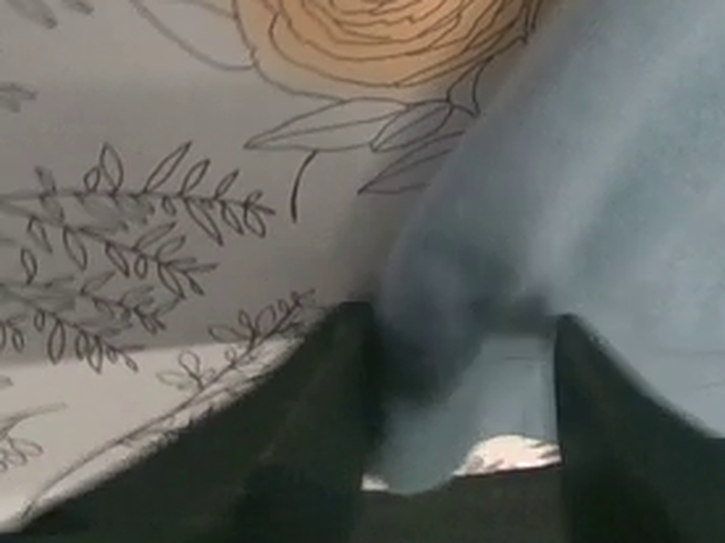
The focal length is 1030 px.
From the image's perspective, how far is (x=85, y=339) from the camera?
145 mm

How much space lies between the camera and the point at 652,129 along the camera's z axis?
133 millimetres

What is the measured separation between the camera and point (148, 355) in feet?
0.494

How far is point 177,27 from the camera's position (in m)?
0.110

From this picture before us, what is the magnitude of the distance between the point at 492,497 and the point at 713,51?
0.111m

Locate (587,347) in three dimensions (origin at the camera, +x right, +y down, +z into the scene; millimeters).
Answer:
(27, 9, 124)

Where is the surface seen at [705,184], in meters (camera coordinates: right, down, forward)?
(0.049, -0.012, 0.144)

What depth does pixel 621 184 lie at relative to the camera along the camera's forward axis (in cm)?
14.0

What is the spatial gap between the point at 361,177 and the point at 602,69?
0.109 ft

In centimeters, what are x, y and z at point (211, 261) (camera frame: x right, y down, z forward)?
(-2.0, -0.2, 13.8)

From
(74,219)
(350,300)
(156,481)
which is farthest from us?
(350,300)

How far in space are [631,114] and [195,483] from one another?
74mm

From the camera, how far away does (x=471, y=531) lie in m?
0.217

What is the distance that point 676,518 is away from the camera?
75mm

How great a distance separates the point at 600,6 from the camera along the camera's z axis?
0.116 meters

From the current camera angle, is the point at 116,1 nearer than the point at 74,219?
Yes

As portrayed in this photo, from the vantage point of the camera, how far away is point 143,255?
135 millimetres

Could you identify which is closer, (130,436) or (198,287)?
(198,287)

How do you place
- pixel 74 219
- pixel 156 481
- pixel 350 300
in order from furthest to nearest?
1. pixel 350 300
2. pixel 74 219
3. pixel 156 481

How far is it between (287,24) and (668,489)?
0.063 m

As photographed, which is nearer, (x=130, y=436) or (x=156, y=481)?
(x=156, y=481)

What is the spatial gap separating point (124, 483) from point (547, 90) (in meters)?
0.068

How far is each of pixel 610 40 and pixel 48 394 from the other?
0.092 m
